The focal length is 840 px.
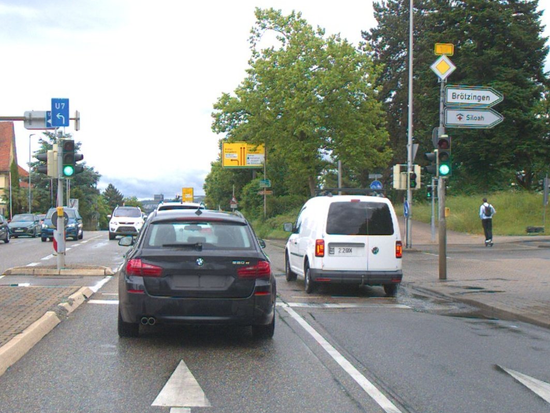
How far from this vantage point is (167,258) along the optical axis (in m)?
8.72

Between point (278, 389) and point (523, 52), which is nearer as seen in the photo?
point (278, 389)

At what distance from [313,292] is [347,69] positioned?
130 feet

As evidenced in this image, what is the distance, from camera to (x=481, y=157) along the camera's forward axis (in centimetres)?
5660

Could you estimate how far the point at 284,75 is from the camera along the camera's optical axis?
168ft

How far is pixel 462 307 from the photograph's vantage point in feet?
45.6

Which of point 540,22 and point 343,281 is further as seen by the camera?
point 540,22

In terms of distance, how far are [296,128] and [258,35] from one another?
615 centimetres

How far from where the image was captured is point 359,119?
174 feet

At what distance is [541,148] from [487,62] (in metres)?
6.43

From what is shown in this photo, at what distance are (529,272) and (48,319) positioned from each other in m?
12.7

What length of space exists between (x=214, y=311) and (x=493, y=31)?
181ft

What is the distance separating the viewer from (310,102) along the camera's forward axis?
49934 mm

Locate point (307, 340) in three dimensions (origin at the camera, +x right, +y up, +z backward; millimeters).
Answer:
(374, -1479, -9814)

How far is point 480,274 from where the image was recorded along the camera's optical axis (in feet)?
63.9

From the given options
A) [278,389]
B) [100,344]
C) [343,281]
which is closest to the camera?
[278,389]

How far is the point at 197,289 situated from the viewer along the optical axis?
342 inches

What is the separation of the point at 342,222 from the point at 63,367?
26.1ft

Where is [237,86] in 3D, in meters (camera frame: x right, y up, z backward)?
(-2.37, 7.18, -52.67)

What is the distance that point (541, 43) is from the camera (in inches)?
2247

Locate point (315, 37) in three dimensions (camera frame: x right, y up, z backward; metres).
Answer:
(2.57, 10.19, -53.23)

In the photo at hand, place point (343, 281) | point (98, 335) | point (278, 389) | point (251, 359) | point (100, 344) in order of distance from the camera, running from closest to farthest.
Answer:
point (278, 389) → point (251, 359) → point (100, 344) → point (98, 335) → point (343, 281)

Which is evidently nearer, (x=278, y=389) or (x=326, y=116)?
(x=278, y=389)
